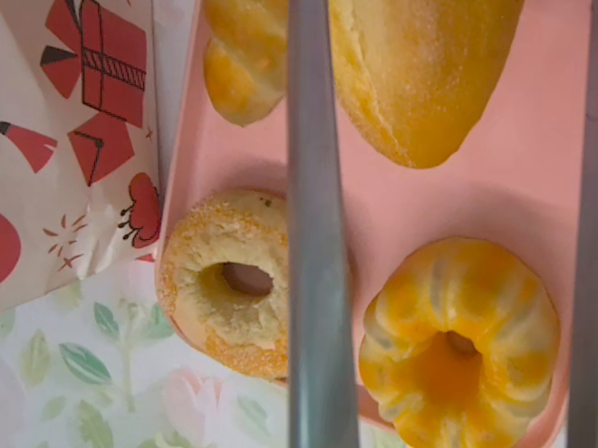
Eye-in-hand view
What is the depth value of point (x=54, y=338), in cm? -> 41.2 cm
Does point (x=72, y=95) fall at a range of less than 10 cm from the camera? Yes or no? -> No
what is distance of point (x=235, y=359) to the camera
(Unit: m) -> 0.309 m
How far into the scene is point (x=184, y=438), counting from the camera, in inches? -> 15.2 in
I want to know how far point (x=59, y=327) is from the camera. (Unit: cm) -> 40.8 cm
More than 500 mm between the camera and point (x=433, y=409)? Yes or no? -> No
